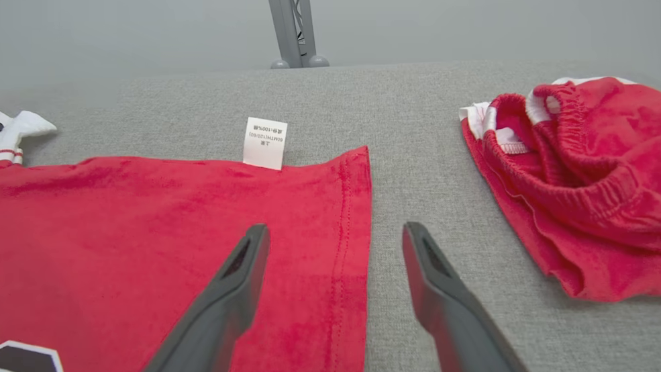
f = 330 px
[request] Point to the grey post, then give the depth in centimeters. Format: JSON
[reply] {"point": [290, 2], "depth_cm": 54.0}
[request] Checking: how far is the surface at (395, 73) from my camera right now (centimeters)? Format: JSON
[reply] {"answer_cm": 32.1}
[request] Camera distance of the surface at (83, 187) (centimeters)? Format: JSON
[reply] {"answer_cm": 22.5}
